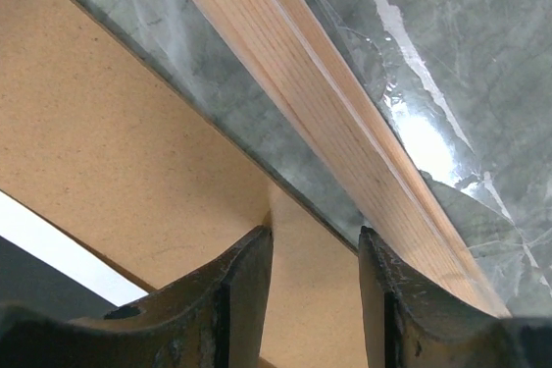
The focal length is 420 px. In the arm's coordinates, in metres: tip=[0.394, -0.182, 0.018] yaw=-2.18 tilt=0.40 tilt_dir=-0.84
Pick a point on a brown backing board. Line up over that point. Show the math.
Brown backing board: pixel (47, 111)
Going straight down, the gripper lands at: (313, 222)
Error right in the picture ≈ -0.078 m
Error up in the picture ≈ 0.046 m
Picture right, in the arm's axes = (cos(yaw), sin(yaw)) = (cos(-2.18), sin(-2.18)) = (-0.572, -0.820)
Picture up, in the arm's axes = (-sin(yaw), cos(yaw)) = (0.820, -0.572)
Move = error right × picture right + error up × picture up = -0.078 × (-0.572, -0.820) + 0.046 × (0.820, -0.572) = (0.082, 0.038) m
New position = tip + move = (0.394, -0.182) + (0.082, 0.038) = (0.476, -0.144) m
Length of the move = √(0.082² + 0.038²) = 0.090 m
Lined up to begin with (within 0.02 m)? 0.090 ≥ 0.02, so no
